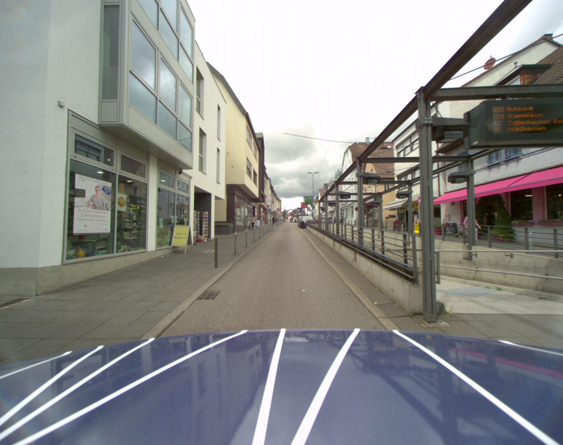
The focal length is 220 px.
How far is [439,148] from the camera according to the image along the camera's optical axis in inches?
119

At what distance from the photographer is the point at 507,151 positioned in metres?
2.97

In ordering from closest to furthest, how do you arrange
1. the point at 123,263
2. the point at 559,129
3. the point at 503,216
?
the point at 559,129 < the point at 123,263 < the point at 503,216

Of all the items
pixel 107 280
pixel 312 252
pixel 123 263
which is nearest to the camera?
pixel 107 280

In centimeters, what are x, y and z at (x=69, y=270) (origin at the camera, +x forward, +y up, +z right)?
(485, -105, -465)

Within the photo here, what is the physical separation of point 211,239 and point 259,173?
16.5 metres

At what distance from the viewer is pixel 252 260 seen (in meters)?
8.46

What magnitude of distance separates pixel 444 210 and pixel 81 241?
21.1 metres

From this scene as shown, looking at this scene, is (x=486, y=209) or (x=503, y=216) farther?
(x=486, y=209)

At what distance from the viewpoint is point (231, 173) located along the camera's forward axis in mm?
19510

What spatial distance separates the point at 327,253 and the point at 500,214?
1083 cm

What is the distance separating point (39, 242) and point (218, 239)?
11.0 m

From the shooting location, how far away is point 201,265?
747 cm

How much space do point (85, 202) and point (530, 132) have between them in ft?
27.0

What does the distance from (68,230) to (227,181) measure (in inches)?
596

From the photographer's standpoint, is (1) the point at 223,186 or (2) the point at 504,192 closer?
(2) the point at 504,192

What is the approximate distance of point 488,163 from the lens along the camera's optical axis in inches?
513

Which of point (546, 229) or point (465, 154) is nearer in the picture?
point (465, 154)

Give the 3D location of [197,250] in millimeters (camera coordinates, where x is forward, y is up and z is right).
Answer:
(10593, -1330, -4066)

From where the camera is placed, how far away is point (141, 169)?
7.23 meters

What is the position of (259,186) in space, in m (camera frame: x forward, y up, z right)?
(28.38, 4.60, -2.87)

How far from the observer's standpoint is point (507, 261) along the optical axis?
471 centimetres

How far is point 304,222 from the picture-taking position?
27.4 metres
